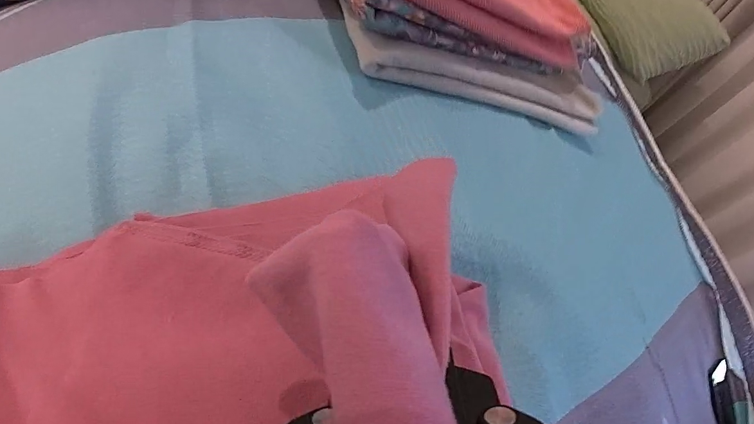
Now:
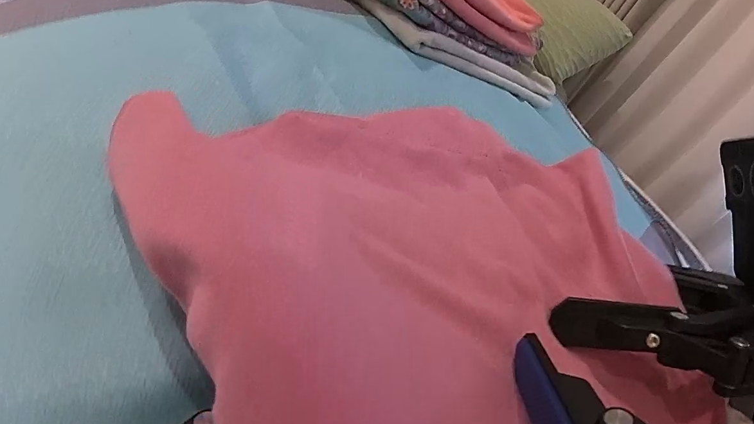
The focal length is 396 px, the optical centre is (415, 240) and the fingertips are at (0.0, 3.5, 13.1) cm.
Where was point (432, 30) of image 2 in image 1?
[407, 41]
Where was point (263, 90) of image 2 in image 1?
[121, 177]
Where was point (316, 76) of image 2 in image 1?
[193, 146]
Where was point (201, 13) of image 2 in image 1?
[110, 52]
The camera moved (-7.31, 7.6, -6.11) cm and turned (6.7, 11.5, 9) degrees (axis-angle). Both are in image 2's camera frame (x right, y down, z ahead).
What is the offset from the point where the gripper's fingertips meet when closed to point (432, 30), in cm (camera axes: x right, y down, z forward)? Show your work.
In image 1: (407, 41)
Lens distortion: large, but it mostly cancels out here
Without the rotation = (407, 41) rotated by (-6.7, -11.5, -9) degrees = (301, 101)
Disparity in x = 301 - 432 = -131 px
Pixels from centre = 301 - 415 = -114 px
Depth = (focal length * move right - pixels from centre * move ahead) / disparity = (396 * (-7.31) - (-114) * (-6.11)) / (-131) = (-2894.76 - 696.54) / (-131) = -3591.3 / (-131) = 27.4 cm
Right of the camera ≈ 1.4 cm
Down from the camera ≈ -16.2 cm
From the fingertips = (right, down, depth) - fingertips = (1.4, -16.2, 27.4) - (0.0, 3.5, 13.1) = (1.4, -19.7, 14.3) cm
Is that point where the fingertips would close? no
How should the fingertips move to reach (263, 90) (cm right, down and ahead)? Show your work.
In image 1: (121, 177)
Lens distortion: too large to triangulate
Estimated depth ≈ 15.9 cm
Right of the camera ≈ -6.8 cm
Down from the camera ≈ -6.8 cm
From the fingertips = (right, down, depth) - fingertips = (-6.8, -6.8, 15.9) - (0.0, 3.5, 13.1) = (-6.8, -10.3, 2.8) cm
Is that point where the fingertips would close? no
